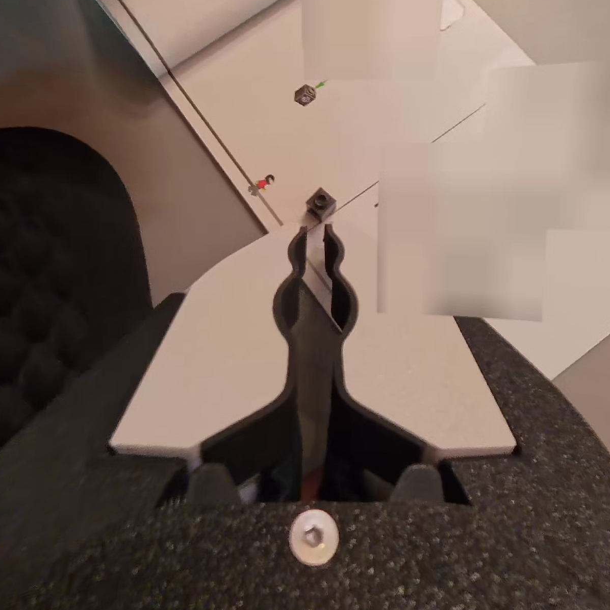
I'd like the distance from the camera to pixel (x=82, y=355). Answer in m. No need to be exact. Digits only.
0.14
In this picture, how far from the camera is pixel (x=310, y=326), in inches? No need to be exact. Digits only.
6
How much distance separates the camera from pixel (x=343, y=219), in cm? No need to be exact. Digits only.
15
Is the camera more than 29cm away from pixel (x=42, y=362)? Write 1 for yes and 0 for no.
0
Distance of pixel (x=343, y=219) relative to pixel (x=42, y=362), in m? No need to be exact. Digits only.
0.11
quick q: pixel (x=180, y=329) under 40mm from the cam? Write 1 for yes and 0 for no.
0
